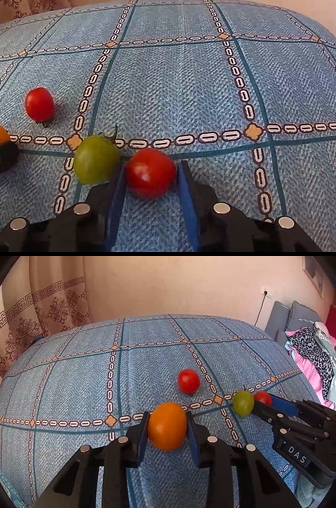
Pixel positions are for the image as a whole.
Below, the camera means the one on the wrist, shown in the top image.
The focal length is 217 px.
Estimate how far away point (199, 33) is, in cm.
22.8
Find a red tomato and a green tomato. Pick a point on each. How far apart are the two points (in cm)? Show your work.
Red tomato: pixel (150, 174), depth: about 10.8 cm
Green tomato: pixel (96, 163), depth: about 11.5 cm
Offset in the image plane: about 3.0 cm
Depth offset = 11.5 - 10.8 = 0.7 cm
Total distance = sqrt(offset in the image plane^2 + depth offset^2) = sqrt(3.0^2 + 0.7^2) = 3.1 cm
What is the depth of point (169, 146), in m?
0.138
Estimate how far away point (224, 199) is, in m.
0.110
